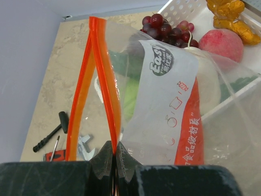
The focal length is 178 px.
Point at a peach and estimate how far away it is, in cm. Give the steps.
Position in the image: (222, 41)
Edge pixels: (203, 35), (243, 49)
Size in the image = √((243 - 203)² + (49 - 35)²) = 42 px
Physical size ≈ 6.4 cm
Depth = focal length · physical size / size in the image = 178 · 6.4 / 42 = 27.1 cm
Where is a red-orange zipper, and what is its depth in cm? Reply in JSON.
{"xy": [104, 77], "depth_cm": 11.8}
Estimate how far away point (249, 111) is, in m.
0.28
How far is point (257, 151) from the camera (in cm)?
26.8
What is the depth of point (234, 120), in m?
0.28
